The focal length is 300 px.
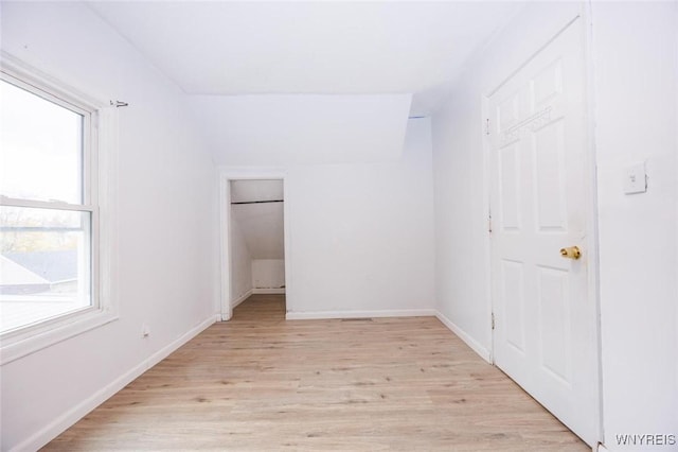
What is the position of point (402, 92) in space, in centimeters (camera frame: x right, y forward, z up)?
(63, 297, 132)

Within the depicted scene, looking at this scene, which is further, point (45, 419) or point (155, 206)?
point (155, 206)

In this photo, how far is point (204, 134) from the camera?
339 centimetres

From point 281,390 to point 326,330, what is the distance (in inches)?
51.1

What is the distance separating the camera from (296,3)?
1.78 metres

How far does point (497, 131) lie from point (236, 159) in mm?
2833

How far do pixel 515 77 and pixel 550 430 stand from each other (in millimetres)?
2078

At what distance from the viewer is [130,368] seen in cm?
213

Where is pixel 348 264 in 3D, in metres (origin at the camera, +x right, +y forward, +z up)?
(0.11, 3.80, -0.49)

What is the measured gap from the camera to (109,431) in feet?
5.27

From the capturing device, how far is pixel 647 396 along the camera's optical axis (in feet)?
3.79

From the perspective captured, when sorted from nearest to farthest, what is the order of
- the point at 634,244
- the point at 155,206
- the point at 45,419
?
1. the point at 634,244
2. the point at 45,419
3. the point at 155,206

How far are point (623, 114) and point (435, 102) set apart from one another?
2.22 m

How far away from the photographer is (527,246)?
1886 mm

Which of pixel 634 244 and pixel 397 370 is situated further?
pixel 397 370

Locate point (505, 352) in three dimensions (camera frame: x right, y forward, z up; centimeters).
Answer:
(120, 215, -91)

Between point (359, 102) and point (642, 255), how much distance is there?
2.59m

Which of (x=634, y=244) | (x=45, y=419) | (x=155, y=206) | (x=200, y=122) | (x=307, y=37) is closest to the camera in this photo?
(x=634, y=244)

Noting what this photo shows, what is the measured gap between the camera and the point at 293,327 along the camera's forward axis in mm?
3408

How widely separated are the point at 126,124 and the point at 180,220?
0.99 m

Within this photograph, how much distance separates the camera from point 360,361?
8.02ft

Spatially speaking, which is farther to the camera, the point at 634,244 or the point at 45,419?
the point at 45,419

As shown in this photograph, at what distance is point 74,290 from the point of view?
6.05 ft
